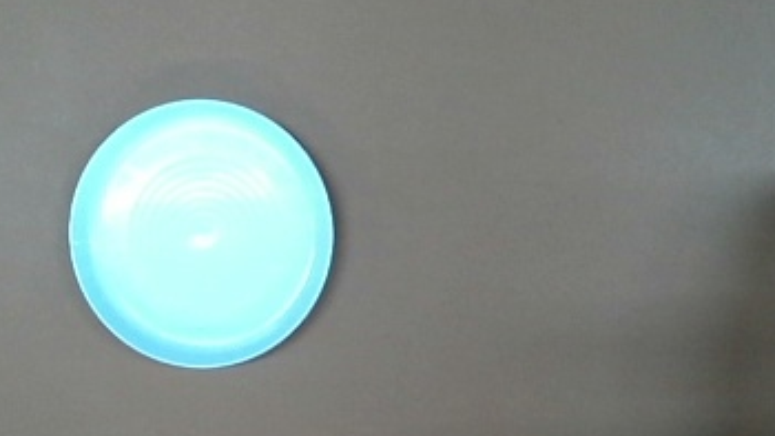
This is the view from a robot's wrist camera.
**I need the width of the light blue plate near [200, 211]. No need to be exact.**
19 cm, roughly.

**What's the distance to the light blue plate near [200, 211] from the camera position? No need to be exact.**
The light blue plate near [200, 211] sits about 61 cm away.

